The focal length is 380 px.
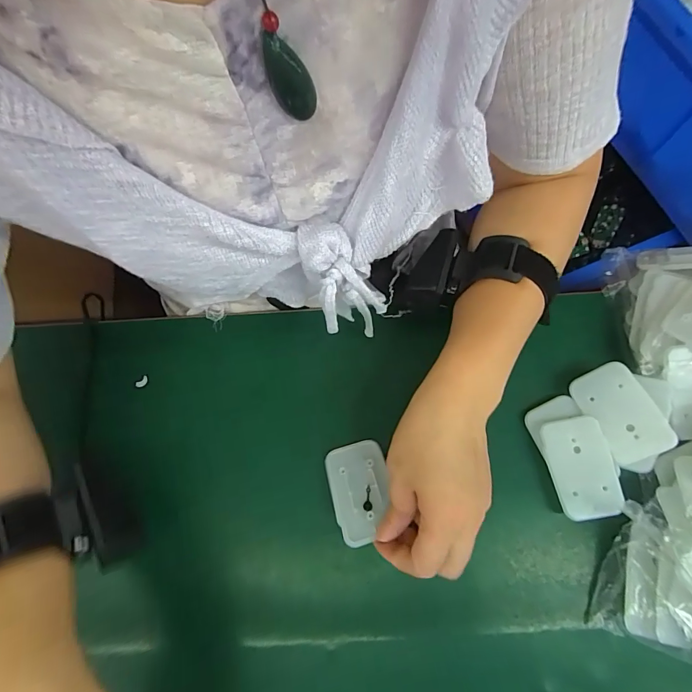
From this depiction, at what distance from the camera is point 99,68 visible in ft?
0.475

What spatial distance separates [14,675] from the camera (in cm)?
17.3

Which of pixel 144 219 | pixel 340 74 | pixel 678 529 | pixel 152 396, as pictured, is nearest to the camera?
pixel 340 74

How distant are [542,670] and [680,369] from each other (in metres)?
0.226

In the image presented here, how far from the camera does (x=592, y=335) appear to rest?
310 mm

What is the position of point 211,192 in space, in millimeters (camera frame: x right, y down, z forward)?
(-62, -70, 184)

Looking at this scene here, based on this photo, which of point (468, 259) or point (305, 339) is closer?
point (468, 259)

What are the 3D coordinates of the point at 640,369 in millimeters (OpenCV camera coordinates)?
(224, 18, 279)

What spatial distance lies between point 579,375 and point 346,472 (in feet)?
0.640

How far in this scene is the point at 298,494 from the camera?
0.306 meters

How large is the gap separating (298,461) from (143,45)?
267mm

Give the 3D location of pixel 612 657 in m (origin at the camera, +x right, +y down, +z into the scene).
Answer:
(0.173, 0.202, 0.234)

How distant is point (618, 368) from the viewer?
0.273m

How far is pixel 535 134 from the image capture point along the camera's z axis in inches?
9.07

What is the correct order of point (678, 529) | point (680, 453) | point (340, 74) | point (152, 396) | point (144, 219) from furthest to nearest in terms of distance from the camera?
point (152, 396) → point (680, 453) → point (678, 529) → point (144, 219) → point (340, 74)

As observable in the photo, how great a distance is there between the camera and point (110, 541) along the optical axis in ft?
0.801

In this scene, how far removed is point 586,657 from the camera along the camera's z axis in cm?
23.7

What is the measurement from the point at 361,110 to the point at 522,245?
0.141 meters

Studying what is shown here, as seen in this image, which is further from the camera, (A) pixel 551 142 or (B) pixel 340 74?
(A) pixel 551 142

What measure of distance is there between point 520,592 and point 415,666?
0.285 feet

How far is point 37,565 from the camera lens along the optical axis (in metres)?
0.204

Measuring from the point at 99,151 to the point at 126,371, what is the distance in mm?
213

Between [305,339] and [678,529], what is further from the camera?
[305,339]
